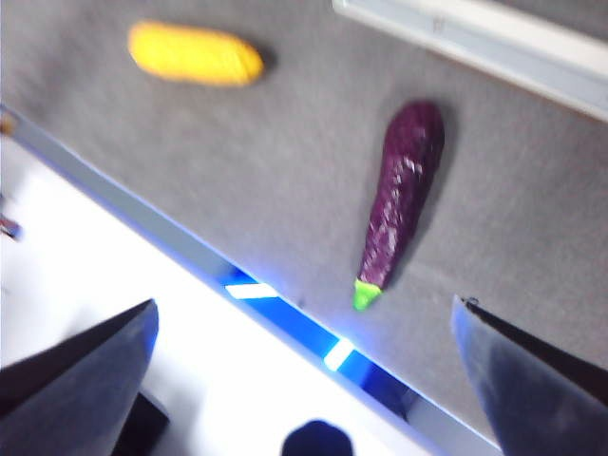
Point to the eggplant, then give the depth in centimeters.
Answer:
[398, 199], 31.2 centimeters

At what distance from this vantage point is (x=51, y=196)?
0.464 meters

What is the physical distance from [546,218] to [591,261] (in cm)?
4.2

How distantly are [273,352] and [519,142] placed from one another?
0.264 m

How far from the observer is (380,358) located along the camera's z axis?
1.152ft

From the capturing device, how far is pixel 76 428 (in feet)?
0.279

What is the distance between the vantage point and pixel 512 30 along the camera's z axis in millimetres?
292

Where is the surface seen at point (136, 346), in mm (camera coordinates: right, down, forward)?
(-44, 30, 107)

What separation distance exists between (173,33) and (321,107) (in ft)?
0.473

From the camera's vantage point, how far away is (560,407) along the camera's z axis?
83 mm

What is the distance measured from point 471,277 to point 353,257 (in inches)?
3.67

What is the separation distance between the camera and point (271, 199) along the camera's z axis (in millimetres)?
385

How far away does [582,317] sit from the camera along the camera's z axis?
0.305 metres

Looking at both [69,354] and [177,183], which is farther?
[177,183]

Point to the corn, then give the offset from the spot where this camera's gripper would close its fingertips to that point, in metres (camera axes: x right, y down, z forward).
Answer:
(196, 55), offset (-0.098, -0.171, 0.232)

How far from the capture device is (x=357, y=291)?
33.9 cm

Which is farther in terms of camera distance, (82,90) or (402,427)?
(82,90)

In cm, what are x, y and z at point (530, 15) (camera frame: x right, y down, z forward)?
(16.5, -15.9, 32.3)

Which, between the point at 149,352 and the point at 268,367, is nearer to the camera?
the point at 149,352
